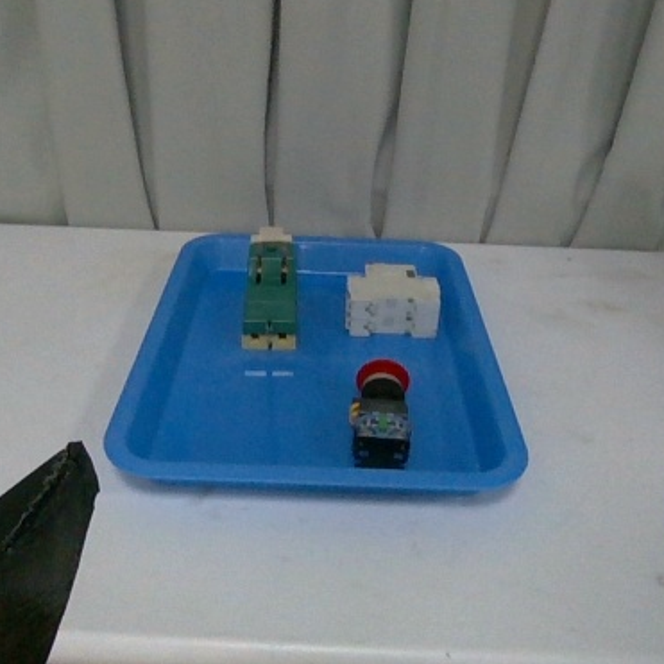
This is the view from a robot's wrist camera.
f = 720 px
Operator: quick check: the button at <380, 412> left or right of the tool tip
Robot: right
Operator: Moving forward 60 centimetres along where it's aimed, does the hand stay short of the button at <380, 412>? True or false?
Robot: false
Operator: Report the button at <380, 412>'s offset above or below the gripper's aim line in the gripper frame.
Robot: down: 23.0 centimetres
